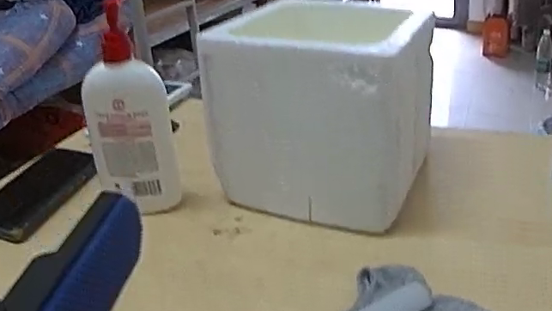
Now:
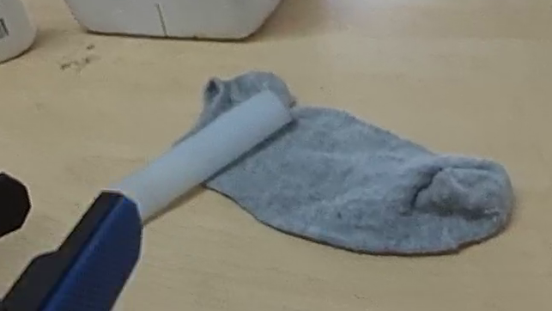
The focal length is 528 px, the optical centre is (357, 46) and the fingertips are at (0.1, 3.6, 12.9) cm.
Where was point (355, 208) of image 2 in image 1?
out of view
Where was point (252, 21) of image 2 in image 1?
[387, 221]
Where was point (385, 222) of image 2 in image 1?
out of view
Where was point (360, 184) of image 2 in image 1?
out of view
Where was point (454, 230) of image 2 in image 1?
out of view
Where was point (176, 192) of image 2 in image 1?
out of view
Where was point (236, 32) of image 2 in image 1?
[374, 228]
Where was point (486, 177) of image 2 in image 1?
out of view
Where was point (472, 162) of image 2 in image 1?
out of view
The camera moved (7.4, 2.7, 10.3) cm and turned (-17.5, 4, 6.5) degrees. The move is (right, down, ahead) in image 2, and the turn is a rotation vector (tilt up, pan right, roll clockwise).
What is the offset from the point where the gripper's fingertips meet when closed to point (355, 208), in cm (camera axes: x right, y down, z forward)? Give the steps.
In image 1: out of view, so can't triangulate
Depth ~ 21.8 cm
Right of the camera ~ -0.1 cm
Down from the camera ~ 6.9 cm
Offset = (right, down, depth) - fingertips = (-0.1, 6.9, 21.8) - (0.1, 3.6, 12.9) = (-0.2, 3.3, 8.9) cm
Would the fingertips close on that exact spot? no
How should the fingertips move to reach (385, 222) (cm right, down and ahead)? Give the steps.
In image 1: out of view, so can't triangulate
Depth ~ 21.2 cm
Right of the camera ~ 1.2 cm
Down from the camera ~ 7.4 cm
Offset = (right, down, depth) - fingertips = (1.2, 7.4, 21.2) - (0.1, 3.6, 12.9) = (1.1, 3.8, 8.3) cm
Would the fingertips close on that exact spot? no
